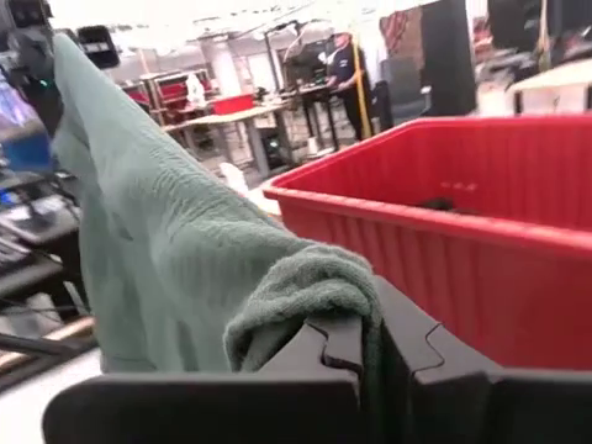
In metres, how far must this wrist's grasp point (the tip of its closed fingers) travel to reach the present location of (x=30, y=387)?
0.77

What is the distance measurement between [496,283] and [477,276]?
0.02 meters

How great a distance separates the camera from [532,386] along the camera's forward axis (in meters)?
0.03

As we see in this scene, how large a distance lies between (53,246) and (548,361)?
1092 mm

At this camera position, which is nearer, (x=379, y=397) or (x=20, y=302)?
(x=379, y=397)

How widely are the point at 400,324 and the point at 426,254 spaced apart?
39.3cm

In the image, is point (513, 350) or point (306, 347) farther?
point (513, 350)

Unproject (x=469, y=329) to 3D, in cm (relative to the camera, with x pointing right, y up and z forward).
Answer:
(19.7, -12.3, 44.2)

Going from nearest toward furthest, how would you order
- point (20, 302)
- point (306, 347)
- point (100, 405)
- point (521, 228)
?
point (100, 405) < point (306, 347) < point (521, 228) < point (20, 302)

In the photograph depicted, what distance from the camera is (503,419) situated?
36mm

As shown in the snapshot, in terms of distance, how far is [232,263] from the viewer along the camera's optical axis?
0.484 ft

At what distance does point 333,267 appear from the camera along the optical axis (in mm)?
93

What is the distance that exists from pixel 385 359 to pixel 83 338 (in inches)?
31.93

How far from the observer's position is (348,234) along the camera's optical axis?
53.9cm

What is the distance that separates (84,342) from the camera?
0.74 meters

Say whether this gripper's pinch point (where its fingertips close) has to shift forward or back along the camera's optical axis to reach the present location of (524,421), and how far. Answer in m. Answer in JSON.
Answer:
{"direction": "back", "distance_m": 0.075}

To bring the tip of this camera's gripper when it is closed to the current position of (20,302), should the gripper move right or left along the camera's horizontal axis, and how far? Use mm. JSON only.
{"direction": "left", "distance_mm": 672}

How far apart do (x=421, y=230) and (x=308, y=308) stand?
0.37 m

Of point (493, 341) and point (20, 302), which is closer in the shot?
point (493, 341)

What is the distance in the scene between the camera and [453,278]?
42.8 centimetres

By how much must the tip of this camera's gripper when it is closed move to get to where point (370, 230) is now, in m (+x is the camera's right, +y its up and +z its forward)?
(0.078, 0.009, 0.393)

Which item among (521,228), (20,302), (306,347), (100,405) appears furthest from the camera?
(20,302)

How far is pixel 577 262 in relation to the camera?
318 mm

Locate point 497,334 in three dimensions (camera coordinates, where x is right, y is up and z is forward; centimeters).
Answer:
(21.5, -12.1, 41.2)

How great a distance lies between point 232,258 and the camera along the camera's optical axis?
14.7cm

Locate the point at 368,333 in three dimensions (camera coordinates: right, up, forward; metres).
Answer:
(0.015, -0.023, 0.081)

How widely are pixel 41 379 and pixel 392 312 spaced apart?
79.7cm
